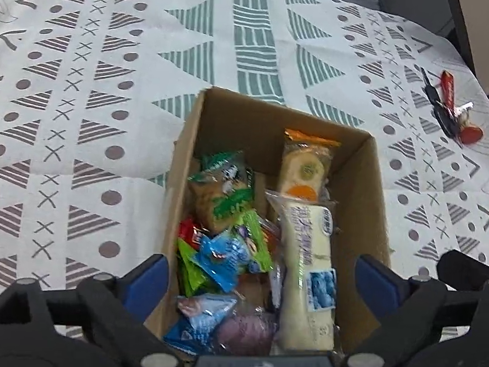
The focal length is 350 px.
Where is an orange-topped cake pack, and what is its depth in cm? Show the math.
Position in the image: (307, 167)
Endpoints: (281, 160), (328, 173)
Size in pixels = sqrt((328 - 281)^2 + (173 - 160)^2) = 49 px
True size ≈ 4.2 cm
Depth = focal length * true size / size in pixels = 350 * 4.2 / 49 = 30.0 cm
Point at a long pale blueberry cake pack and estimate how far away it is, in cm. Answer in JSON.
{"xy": [309, 267], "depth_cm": 25.1}
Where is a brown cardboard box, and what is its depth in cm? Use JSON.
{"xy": [366, 181], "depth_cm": 29.6}
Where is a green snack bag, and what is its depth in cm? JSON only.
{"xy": [222, 191], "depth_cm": 27.2}
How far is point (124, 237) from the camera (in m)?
0.282
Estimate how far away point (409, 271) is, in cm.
36.3
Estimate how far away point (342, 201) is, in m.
0.328
